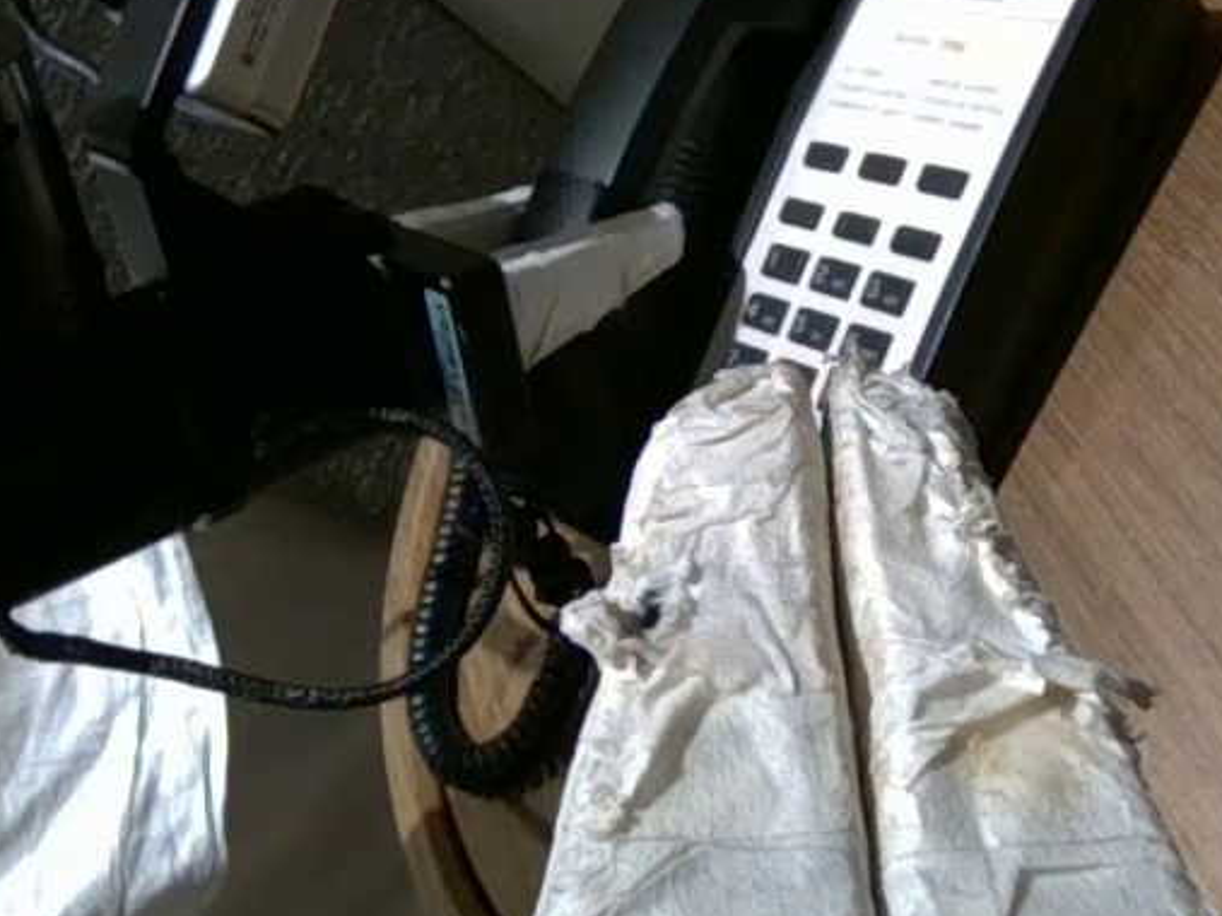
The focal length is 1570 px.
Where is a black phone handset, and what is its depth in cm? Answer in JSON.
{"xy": [724, 18], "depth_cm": 44.5}
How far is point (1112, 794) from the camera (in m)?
0.090
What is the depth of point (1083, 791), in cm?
9.0
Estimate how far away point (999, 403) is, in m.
0.417
